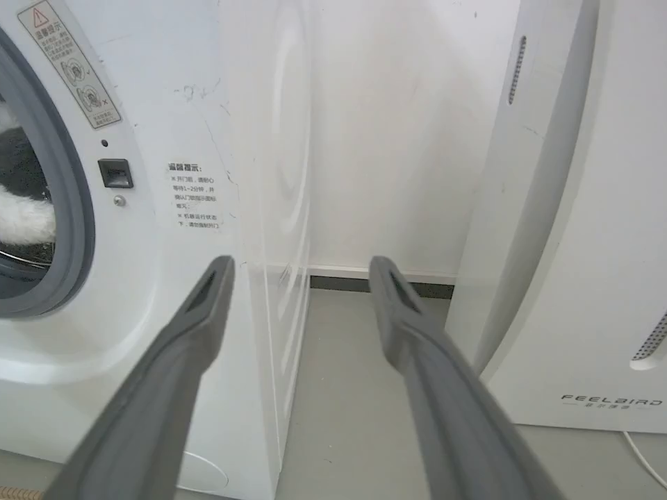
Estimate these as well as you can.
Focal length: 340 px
What distance separates the FEELBIRD appliance at (617, 243) from the camera in mm? Roughly is fine.
395

Which object, the washing machine at (165, 104) or the grey gasket at (67, 173), has more distance to the camera?
grey gasket

Depth estimate for pixel (289, 324), please. Report lengths in mm. Roughly is fine.
516

